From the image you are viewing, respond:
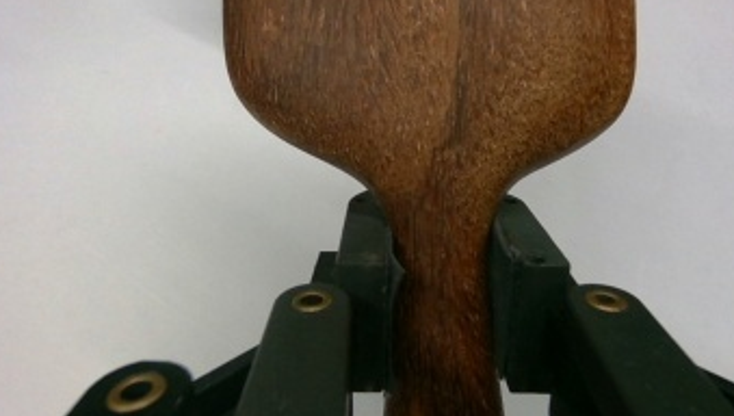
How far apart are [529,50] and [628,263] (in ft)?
0.532

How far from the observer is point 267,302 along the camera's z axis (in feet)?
0.632

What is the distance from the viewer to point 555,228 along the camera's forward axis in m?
0.207

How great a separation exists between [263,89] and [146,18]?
0.254 metres

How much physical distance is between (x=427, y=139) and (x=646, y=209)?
0.185 m

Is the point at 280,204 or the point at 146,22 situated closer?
the point at 280,204

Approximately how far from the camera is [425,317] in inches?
3.00

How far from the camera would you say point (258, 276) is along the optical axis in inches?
7.81

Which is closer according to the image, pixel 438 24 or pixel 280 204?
pixel 438 24

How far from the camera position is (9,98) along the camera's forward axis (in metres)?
0.253

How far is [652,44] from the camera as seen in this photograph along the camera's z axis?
27.0cm

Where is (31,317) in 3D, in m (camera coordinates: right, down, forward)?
(-0.131, 0.043, 0.191)

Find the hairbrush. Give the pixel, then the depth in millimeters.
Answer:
[444, 81], 72 millimeters

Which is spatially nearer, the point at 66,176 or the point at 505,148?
the point at 505,148

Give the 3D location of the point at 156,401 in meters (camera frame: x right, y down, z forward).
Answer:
(-0.025, 0.023, 0.058)

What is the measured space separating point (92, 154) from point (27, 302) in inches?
2.91

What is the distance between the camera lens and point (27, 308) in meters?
0.193

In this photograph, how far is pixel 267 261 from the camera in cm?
20.2
